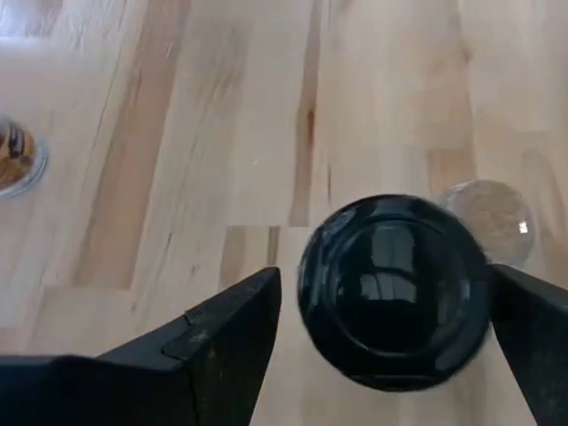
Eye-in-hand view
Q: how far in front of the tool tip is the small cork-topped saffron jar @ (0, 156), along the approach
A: ~3.6 in.
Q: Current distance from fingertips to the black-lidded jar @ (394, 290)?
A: ~0.9 in.
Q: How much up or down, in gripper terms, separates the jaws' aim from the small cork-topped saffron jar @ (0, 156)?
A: 0.7 in up.
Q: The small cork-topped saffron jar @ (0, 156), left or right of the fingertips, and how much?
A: 7.1 in left.
